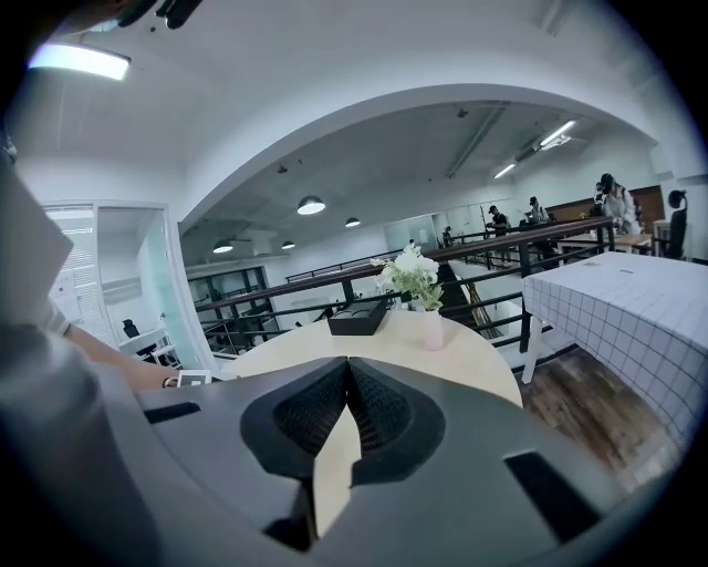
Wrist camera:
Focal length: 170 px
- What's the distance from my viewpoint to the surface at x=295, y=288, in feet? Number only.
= 4
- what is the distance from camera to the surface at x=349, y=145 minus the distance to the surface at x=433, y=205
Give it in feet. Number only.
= -8
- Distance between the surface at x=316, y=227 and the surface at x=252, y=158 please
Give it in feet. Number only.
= 16
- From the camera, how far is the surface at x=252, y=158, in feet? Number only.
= 4
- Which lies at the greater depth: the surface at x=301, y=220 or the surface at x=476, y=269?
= surface at x=301, y=220
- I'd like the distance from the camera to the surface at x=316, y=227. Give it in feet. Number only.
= 19
